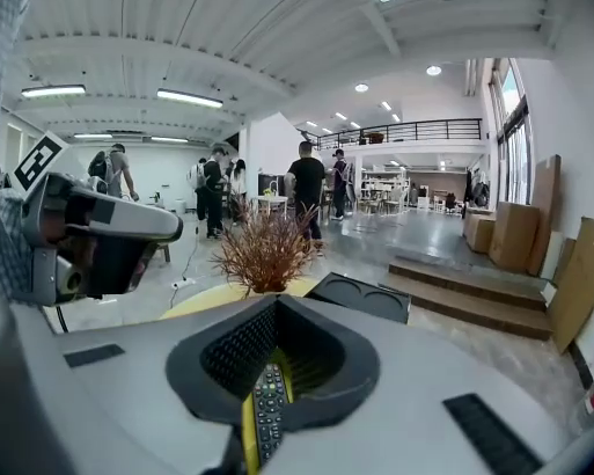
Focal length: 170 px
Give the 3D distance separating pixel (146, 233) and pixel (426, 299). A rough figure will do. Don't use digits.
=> Two hundred three centimetres.
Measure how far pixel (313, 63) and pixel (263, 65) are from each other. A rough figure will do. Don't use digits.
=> Seventy-five centimetres.
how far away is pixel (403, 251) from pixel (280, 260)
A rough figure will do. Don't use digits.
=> Two hundred twenty-nine centimetres.
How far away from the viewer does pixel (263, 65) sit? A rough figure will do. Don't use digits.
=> One hundred eighty-six centimetres.
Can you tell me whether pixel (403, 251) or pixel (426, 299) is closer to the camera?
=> Pixel (426, 299).
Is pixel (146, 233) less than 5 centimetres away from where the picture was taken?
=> No.
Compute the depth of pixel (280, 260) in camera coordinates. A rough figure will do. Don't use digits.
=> Thirty-three centimetres.
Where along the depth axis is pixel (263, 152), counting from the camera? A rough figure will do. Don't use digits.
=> Four hundred ten centimetres.
